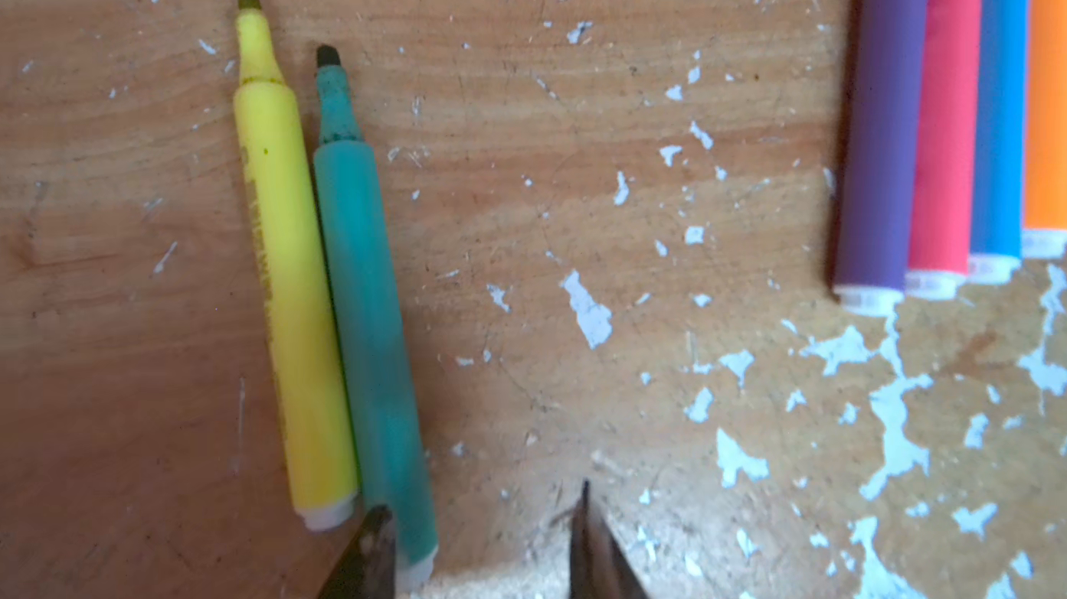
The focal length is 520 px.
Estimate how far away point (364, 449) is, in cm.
12.1
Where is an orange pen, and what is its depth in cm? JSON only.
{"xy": [1049, 222], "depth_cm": 14.5}
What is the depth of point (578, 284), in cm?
14.1
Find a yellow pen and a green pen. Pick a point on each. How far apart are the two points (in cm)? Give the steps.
Yellow pen: pixel (268, 119), depth ≈ 12.4 cm
Green pen: pixel (349, 200), depth ≈ 12.5 cm
Offset in the image plane ≈ 2.6 cm
Depth offset = 12.5 - 12.4 = 0.1 cm
Straight-line distance = √(offset in the image plane² + depth offset²) = √(2.6² + 0.1²) = 2.6 cm
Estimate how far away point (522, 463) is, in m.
0.135
